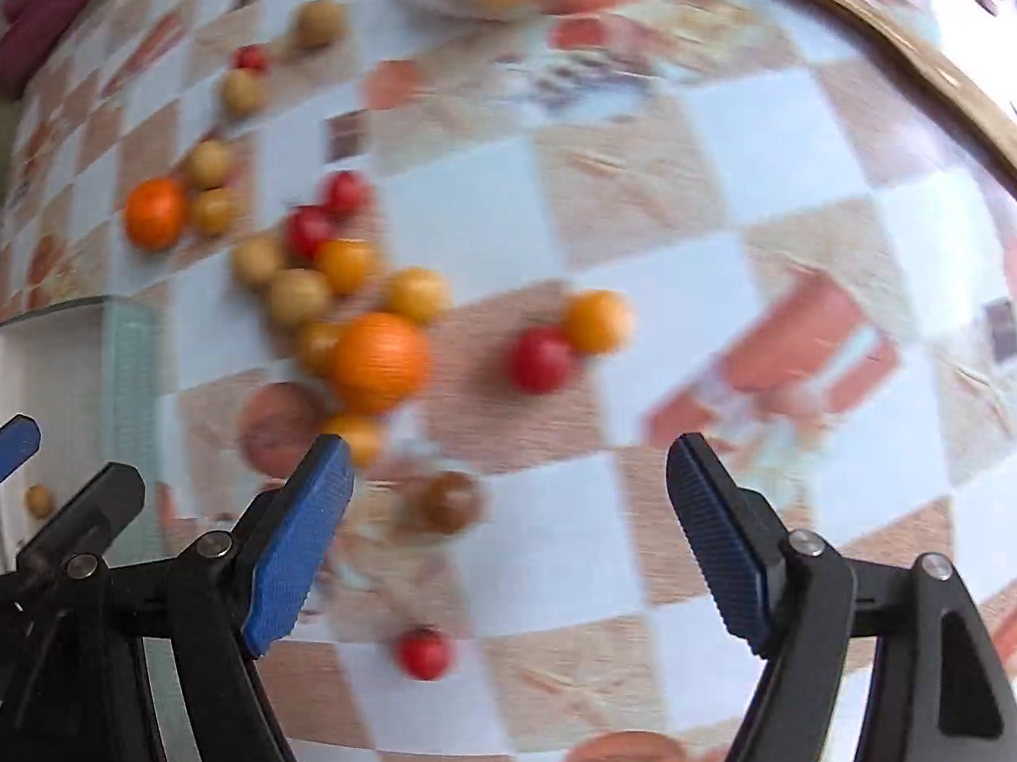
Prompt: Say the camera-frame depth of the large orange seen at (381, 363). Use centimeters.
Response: About 15.6 cm from the camera.

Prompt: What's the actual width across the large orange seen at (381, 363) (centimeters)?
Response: Around 3.4 cm across.

